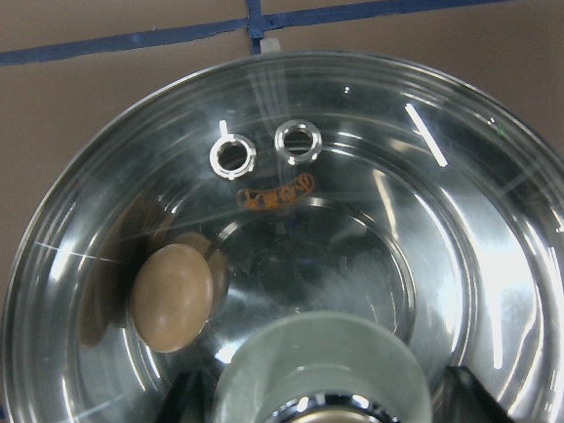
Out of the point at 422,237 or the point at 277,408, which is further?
the point at 422,237

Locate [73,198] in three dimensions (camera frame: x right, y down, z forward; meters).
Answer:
(-0.080, -0.005, 0.174)

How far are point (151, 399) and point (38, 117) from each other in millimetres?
195

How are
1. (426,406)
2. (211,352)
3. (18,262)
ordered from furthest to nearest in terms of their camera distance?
(211,352)
(18,262)
(426,406)

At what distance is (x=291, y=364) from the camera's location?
0.134m

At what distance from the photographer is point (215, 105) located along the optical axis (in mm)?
185

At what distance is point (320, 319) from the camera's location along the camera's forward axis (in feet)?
0.460

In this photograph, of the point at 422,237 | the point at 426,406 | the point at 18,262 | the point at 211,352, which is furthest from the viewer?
the point at 211,352

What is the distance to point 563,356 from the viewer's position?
0.628 feet

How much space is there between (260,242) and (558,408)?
166 mm

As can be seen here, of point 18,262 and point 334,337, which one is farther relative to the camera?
point 18,262

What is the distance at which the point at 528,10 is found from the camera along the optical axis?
29.3 cm

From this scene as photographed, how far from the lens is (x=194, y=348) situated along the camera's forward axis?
10.31 inches

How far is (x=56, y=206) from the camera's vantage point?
17.1cm

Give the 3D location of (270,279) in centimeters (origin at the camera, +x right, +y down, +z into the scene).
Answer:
(-0.7, 4.1, 26.9)

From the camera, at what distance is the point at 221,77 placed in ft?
0.581

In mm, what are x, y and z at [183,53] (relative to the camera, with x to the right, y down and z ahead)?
(-64, -103, 295)

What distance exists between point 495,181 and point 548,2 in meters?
0.186

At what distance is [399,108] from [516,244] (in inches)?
3.13

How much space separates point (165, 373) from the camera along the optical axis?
241 mm

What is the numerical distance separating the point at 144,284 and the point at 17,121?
0.158 m

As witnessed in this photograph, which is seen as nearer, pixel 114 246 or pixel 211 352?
pixel 114 246

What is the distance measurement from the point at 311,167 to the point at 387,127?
56 mm
